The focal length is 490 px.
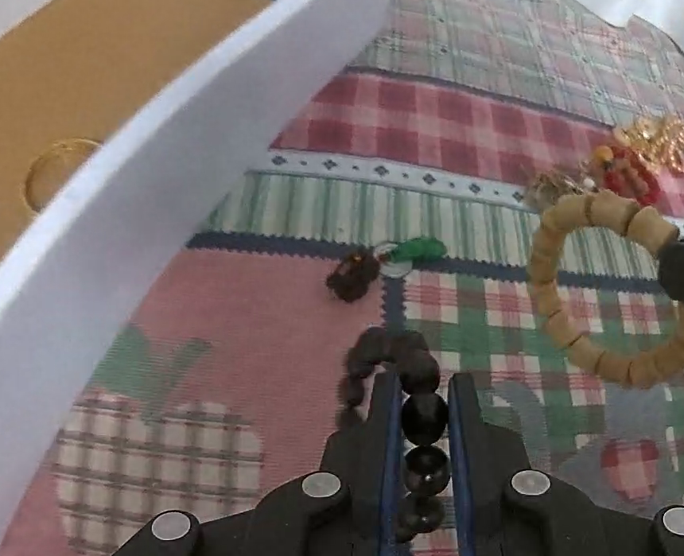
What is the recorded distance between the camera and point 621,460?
0.784ft

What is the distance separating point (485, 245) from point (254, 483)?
0.635 feet

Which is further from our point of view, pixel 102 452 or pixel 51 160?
pixel 51 160

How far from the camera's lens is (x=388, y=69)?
358 mm

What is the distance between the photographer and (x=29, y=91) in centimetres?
30.3

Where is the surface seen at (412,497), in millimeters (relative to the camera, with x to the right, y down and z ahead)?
(16, 54, 111)

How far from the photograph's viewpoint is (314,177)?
0.984ft

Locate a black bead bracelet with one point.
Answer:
(425, 419)

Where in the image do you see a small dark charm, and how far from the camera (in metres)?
(357, 278), 0.264 metres

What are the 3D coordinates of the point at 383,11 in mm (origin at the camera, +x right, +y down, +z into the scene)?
(27, -212, 351)

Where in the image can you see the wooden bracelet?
[548, 294]

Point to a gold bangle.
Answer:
[59, 159]

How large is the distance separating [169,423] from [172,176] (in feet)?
0.382

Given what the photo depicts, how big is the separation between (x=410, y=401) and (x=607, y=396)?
198 millimetres

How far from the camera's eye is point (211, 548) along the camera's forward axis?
73mm

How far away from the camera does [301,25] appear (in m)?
0.245

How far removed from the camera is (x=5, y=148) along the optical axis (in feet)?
0.914

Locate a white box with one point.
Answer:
(146, 183)

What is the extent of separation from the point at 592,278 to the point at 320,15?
0.789ft

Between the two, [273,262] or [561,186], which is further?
[561,186]

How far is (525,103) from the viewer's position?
1.204 feet

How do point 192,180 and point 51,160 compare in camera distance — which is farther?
point 51,160
